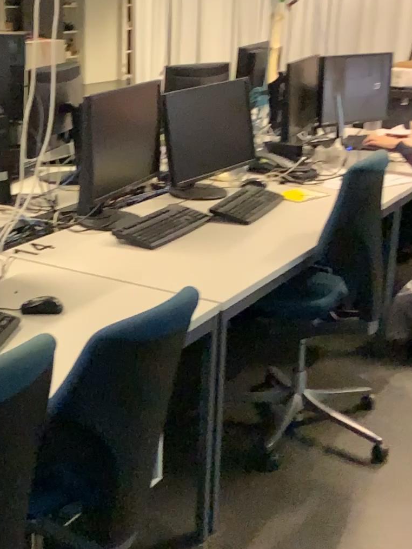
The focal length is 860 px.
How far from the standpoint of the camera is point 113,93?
9.62 ft

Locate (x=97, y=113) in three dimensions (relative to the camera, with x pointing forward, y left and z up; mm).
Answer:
(2866, 364, 540)

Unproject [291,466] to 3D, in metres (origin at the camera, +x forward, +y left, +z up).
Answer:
(2.94, -0.29, -0.64)

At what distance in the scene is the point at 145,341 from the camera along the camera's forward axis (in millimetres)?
1622

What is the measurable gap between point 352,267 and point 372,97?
84.8 inches

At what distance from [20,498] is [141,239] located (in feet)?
4.97

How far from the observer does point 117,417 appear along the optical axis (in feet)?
5.48

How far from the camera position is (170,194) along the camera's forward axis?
3412mm

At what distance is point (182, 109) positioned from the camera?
3.35 metres

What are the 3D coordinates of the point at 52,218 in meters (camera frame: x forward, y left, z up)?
(3.07, 0.55, 0.20)

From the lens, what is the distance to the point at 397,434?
10.5 feet

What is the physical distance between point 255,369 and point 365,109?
1.86 metres

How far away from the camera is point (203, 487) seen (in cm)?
252

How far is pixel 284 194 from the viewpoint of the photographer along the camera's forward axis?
350cm

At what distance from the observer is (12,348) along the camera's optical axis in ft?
4.27
